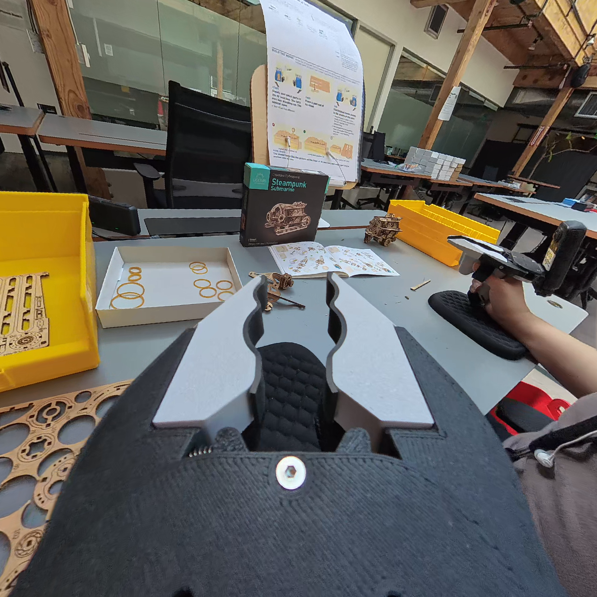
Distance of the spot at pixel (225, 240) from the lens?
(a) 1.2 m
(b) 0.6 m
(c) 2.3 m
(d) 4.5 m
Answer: b
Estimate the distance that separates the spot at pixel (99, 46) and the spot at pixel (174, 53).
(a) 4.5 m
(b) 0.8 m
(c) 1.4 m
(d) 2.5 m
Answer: b
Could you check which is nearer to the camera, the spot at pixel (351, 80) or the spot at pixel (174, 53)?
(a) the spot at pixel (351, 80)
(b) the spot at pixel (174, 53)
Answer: a
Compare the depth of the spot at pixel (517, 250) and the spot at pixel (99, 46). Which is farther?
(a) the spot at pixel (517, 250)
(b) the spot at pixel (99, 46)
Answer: a
